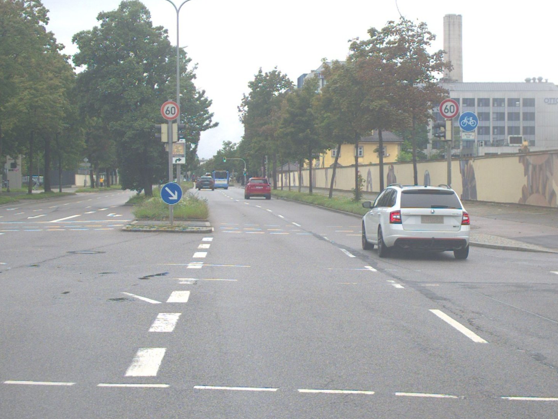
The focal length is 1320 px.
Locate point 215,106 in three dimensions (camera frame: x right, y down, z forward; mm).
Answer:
(-3569, -5746, 74320)

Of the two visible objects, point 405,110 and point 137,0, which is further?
point 137,0

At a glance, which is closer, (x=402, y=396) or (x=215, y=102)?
(x=402, y=396)

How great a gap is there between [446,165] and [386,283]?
55.3 metres

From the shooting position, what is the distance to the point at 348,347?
470 inches

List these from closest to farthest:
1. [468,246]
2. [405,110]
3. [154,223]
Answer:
[468,246]
[154,223]
[405,110]

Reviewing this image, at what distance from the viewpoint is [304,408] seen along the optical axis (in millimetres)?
8775

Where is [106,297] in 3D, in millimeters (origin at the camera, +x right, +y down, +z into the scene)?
(-2173, 1100, 16592)

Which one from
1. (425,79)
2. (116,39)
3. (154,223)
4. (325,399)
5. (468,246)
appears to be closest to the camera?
(325,399)

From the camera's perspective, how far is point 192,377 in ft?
33.5

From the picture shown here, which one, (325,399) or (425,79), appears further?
(425,79)

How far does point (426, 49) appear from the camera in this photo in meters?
43.1

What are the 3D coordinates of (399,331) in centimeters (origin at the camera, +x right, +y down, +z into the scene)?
(123, 123, 1349)

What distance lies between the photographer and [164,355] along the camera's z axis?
1121cm

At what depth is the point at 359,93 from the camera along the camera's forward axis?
53.7 m

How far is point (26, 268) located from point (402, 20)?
85.8ft

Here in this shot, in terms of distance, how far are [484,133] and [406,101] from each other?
5.75 metres

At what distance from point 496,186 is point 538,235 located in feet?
88.2

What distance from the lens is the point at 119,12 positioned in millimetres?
74235

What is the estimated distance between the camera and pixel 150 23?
74.4 metres

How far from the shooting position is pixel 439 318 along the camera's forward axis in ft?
48.4

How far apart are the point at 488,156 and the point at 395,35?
11890mm

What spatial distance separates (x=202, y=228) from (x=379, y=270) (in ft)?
46.1
